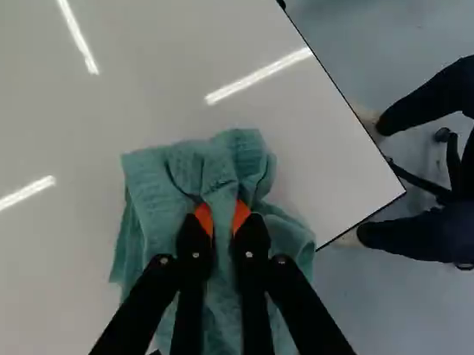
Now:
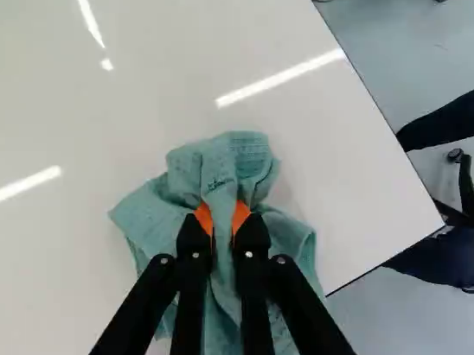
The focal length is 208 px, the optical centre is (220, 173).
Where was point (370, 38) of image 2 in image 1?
[350, 24]
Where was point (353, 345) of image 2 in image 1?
[351, 329]
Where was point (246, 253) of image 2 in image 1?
moved
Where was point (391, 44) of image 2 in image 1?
[371, 28]
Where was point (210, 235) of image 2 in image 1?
moved
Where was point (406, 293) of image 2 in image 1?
[401, 273]
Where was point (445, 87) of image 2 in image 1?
[427, 68]
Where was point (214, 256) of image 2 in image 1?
moved
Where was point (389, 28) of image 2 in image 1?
[369, 13]
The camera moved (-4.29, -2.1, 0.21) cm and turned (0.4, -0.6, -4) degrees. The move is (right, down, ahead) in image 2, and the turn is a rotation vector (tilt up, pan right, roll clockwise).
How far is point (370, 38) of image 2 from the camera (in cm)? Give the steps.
In image 1: (350, 24)
Lens distortion: small
With the camera's turn undone = (350, 24) rotated by (-0.4, 0.6, 4) degrees = (362, 35)
Shift in x = 362 - 370 = -8 px, too small to triangulate
Depth ≈ 116.5 cm
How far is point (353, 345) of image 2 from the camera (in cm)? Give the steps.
In image 1: (351, 329)
Lens distortion: too large to triangulate
Depth ≈ 92.0 cm
